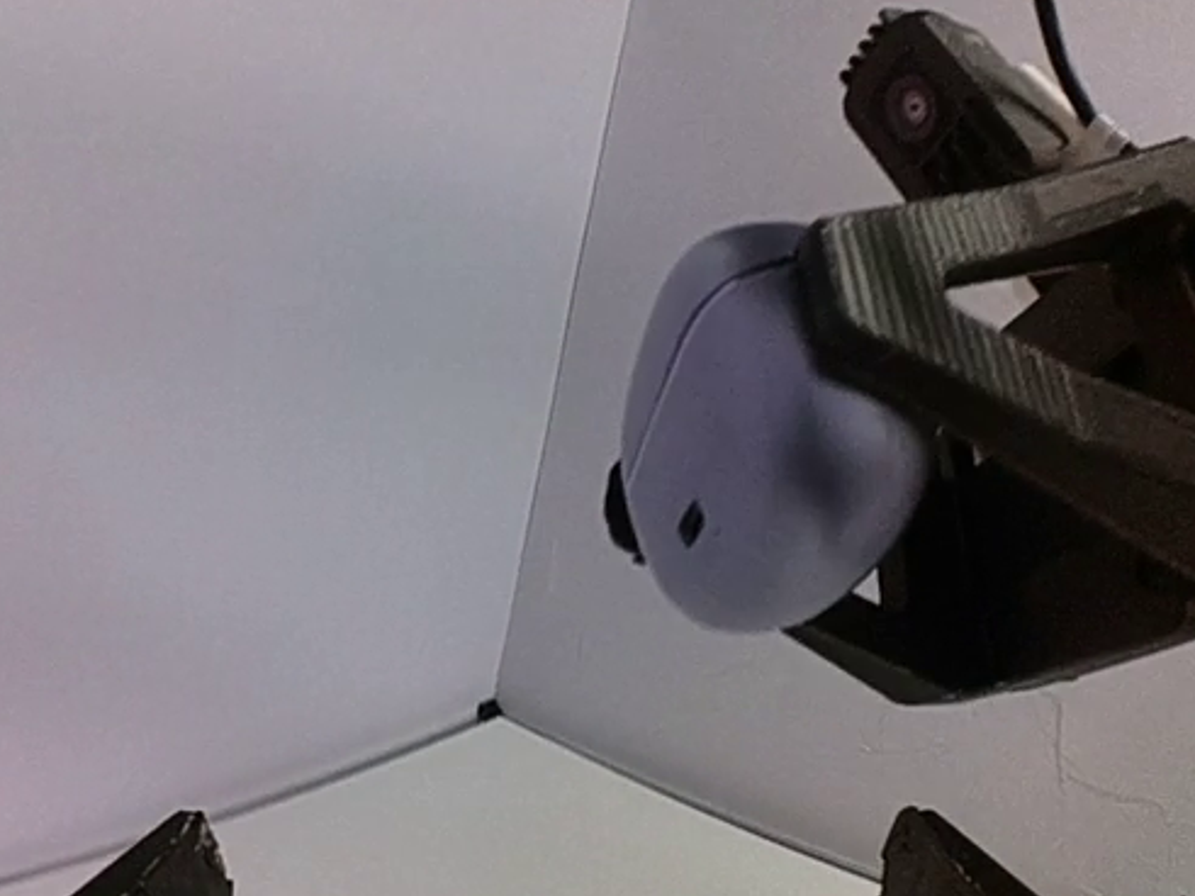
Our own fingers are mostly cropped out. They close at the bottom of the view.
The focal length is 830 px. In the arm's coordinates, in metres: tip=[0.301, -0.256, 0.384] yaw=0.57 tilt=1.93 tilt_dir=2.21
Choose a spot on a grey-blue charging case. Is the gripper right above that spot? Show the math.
Grey-blue charging case: pixel (755, 444)
Spot straight below the gripper: below the image
Error right in the image ~ 0.013 m
Error up in the image ~ 0.004 m
Image right, in the arm's axes = (cos(yaw), sin(yaw)) = (cos(0.57), sin(0.57)) = (0.842, 0.540)
Image up, in the arm's axes = (-sin(yaw), cos(yaw)) = (-0.540, 0.842)
Move = error right * image right + error up * image up = 0.013 * (0.842, 0.540) + 0.004 * (-0.540, 0.842) = (0.009, 0.010) m
New position = tip + move = (0.301, -0.256) + (0.009, 0.010) = (0.310, -0.246) m
Distance to move = sqrt(0.009**2 + 0.010**2) = 0.013 m
Lined up (within 0.02 m)? 0.013 < 0.02, so yes
